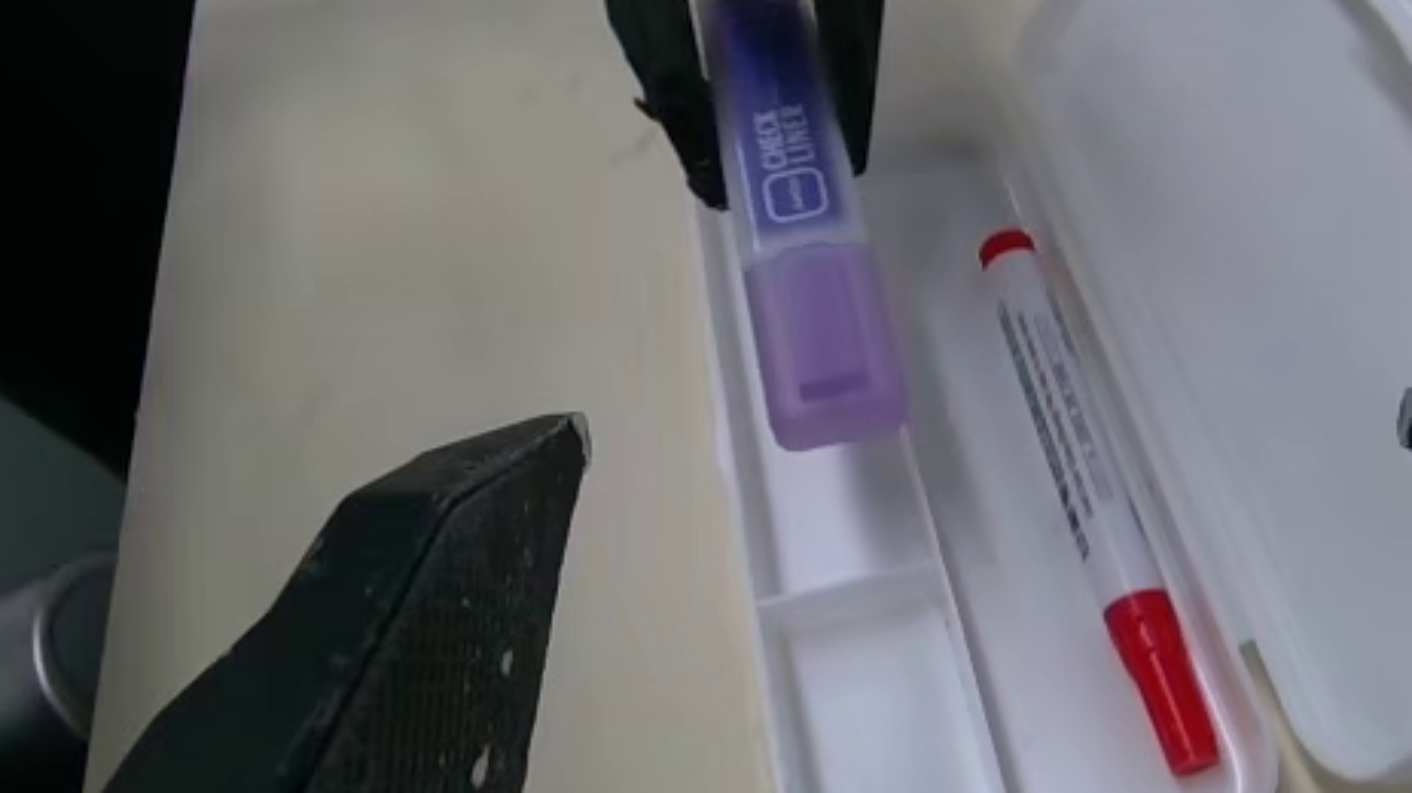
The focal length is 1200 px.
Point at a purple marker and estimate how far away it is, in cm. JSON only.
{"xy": [827, 352], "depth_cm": 21.9}
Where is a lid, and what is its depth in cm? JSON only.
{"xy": [1309, 221], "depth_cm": 22.6}
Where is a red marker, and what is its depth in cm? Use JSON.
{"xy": [1139, 611], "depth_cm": 23.1}
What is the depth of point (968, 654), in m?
0.227
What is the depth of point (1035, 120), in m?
0.308
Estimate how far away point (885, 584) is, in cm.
24.3
